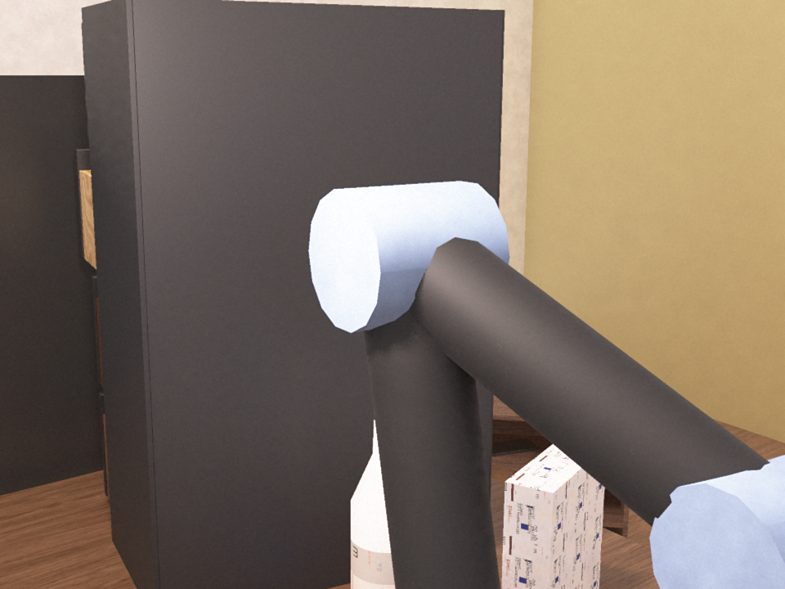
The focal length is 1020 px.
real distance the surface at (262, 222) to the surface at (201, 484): 29.7 centimeters
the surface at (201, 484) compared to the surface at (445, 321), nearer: the surface at (445, 321)
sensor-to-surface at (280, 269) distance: 111.8 centimeters
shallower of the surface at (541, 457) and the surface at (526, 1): the surface at (541, 457)
